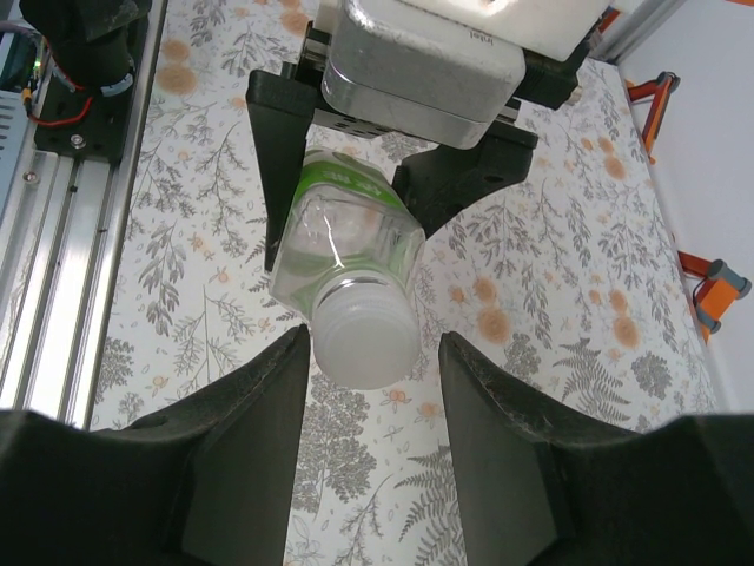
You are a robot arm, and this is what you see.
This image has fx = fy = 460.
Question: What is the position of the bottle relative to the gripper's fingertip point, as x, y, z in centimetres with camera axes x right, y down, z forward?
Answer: -0.8, -3.2, 1.4

